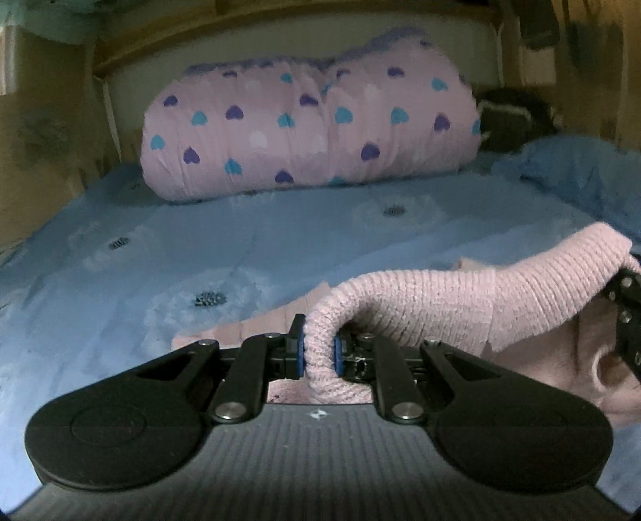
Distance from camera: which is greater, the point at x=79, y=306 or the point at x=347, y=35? It's the point at x=347, y=35.
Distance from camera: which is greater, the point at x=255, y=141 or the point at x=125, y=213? It's the point at x=125, y=213.
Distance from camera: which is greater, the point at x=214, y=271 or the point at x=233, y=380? It's the point at x=214, y=271.
